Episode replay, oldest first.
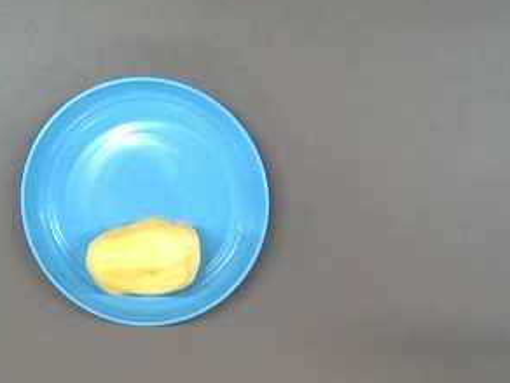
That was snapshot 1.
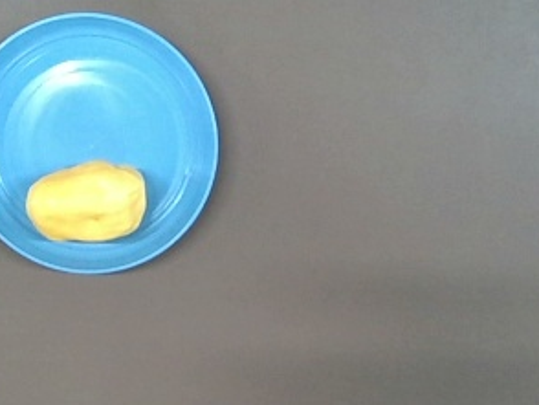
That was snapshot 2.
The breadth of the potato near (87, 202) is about 59 millimetres.
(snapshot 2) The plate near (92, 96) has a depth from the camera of 552 millimetres.
